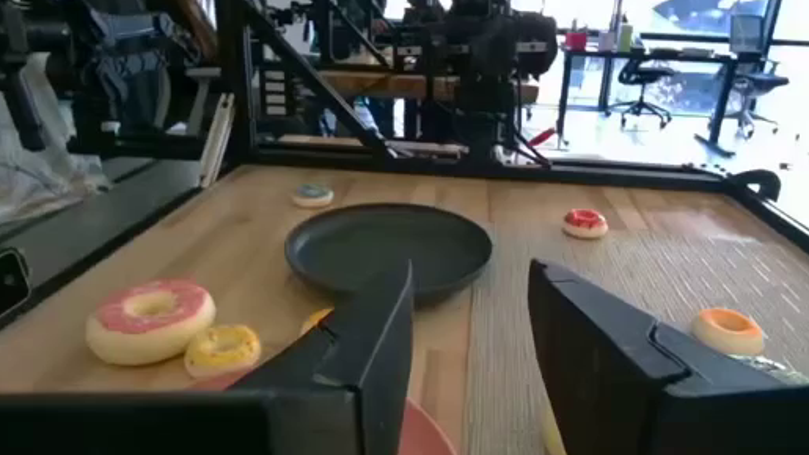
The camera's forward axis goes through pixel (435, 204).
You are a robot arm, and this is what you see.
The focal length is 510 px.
Tell me the coordinates of the paler small donut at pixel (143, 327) in the camera's frame of reference, where the axes are x right, y down, z forward, in cm.
Answer:
(-19.7, 8.6, 34.7)
